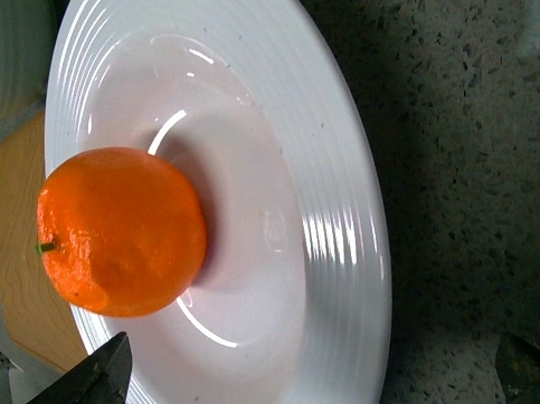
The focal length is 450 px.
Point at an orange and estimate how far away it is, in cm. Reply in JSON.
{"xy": [119, 215], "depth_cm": 16.3}
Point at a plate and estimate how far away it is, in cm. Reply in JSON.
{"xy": [204, 68], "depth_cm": 16.1}
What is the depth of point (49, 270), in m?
0.179
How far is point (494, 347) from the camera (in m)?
0.120
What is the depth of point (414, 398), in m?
0.141
